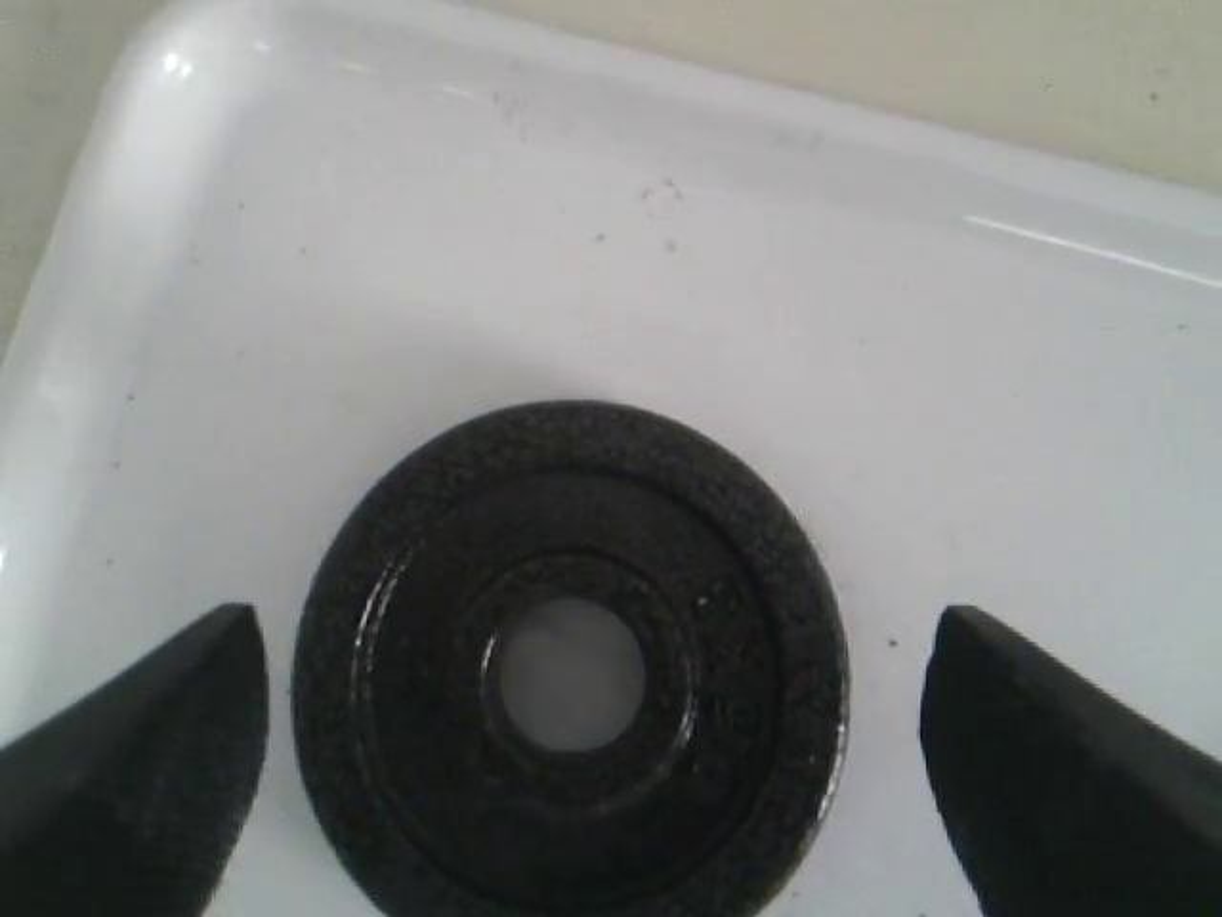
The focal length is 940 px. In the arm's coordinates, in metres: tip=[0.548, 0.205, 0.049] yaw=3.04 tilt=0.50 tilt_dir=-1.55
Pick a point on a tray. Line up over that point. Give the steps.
Tray: pixel (575, 251)
Spot straight below the gripper: (613, 642)
Offset right in the image ~ -0.008 m
Offset up in the image ~ 0.072 m
Image right, in the arm's axes = (cos(yaw), sin(yaw)) = (cos(3.04), sin(3.04)) = (-0.995, 0.101)
Image up, in the arm's axes = (-sin(yaw), cos(yaw)) = (-0.101, -0.995)
Move = offset right * image right + offset up * image up = -0.008 * (-0.995, 0.101) + 0.072 * (-0.101, -0.995) = (0.001, -0.072) m
New position = tip + move = (0.548, 0.205) + (0.001, -0.072) = (0.549, 0.133) m
Length of the move = sqrt(0.001**2 + (-0.072)**2) = 0.072 m
Lined up before moving (within 0.02 m)? 0.072 >= 0.02, so no
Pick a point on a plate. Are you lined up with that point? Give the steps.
Plate: pixel (755, 631)
Spot straight below the gripper: (613, 642)
Offset right in the image ~ 0.023 m
Offset up in the image ~ 0.003 m
Image right, in the arm's axes = (cos(yaw), sin(yaw)) = (cos(3.04), sin(3.04)) = (-0.995, 0.101)
Image up, in the arm's axes = (-sin(yaw), cos(yaw)) = (-0.101, -0.995)
Move = offset right * image right + offset up * image up = 0.023 * (-0.995, 0.101) + 0.003 * (-0.101, -0.995) = (-0.023, -0.001) m
New position = tip + move = (0.548, 0.205) + (-0.023, -0.001) = (0.525, 0.204) m
Length of the move = sqrt((-0.023)**2 + (-0.001)**2) = 0.023 m
Lined up (within 0.02 m)? 0.023 >= 0.02, so no
